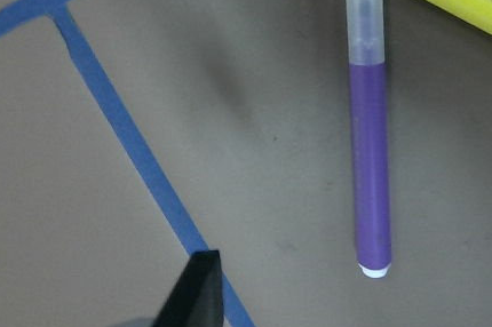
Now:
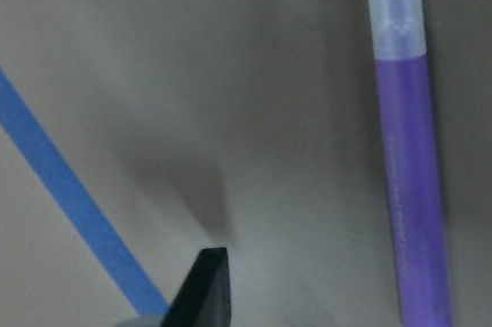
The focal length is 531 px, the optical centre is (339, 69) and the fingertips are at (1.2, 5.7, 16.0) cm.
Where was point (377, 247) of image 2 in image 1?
[342, 193]
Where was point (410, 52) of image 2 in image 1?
[373, 60]
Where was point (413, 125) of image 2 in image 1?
[372, 110]
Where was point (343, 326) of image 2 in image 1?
[314, 248]
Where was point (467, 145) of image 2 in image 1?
[410, 127]
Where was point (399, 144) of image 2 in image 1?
[362, 123]
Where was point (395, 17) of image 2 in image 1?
[364, 36]
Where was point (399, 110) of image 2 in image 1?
[363, 99]
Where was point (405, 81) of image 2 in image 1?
[369, 80]
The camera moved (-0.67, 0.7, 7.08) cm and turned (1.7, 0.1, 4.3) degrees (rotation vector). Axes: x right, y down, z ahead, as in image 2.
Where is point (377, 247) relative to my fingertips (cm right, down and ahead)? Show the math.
Match in image 1: (342, 193)
Lens distortion: small
With the camera's turn undone = (342, 193) rotated by (-1.7, -0.1, -4.3) degrees = (351, 209)
Parallax in y = 209 − 247 = -38 px
Pixels from centre = 209 − 69 = 140 px
Depth = (focal length × move down − pixels from centre × move ahead) ÷ parallax = (531 × 0.7 − 140 × 7.08) ÷ (-38) = (371.7 − 991.2) ÷ (-38) = -619.5 ÷ (-38) = 16.3 cm
Right of the camera = (x − centre x) × depth ÷ focal length = (377 − 339) × 16.3 ÷ 531 = 1.2 cm
Down from the camera = (y − centre y) × depth ÷ focal length = (247 − 69) × 16.3 ÷ 531 = 5.5 cm
From the fingertips = (right, down, depth) − fingertips = (1.2, 5.5, 16.3) − (1.2, 5.7, 16.0) = (0.0, -0.2, 0.3) cm
Would the fingertips close on that exact spot? yes
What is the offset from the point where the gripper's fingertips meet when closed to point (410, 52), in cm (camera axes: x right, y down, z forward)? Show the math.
Match in image 1: (373, 60)
Lens distortion: small
With the camera's turn undone = (373, 60) rotated by (-1.7, -0.1, -4.3) degrees = (372, 73)
Parallax in x = 372 − 410 = -38 px
Pixels from centre = 372 − 339 = 33 px
Depth = (focal length × move right − pixels from centre × move ahead) ÷ parallax = (531 × (-0.67) − 33 × 7.08) ÷ (-38) = (-355.77 − 233.64) ÷ (-38) = -589.41 ÷ (-38) = 15.5 cm
Right of the camera = (x − centre x) × depth ÷ focal length = (410 − 339) × 15.5 ÷ 531 = 2.1 cm
Down from the camera = (y − centre y) × depth ÷ focal length = (52 − 69) × 15.5 ÷ 531 = -0.5 cm
From the fingertips = (right, down, depth) − fingertips = (2.1, -0.5, 15.5) − (1.2, 5.7, 16.0) = (0.9, -6.2, -0.5) cm
Would the fingertips close on that exact spot? no
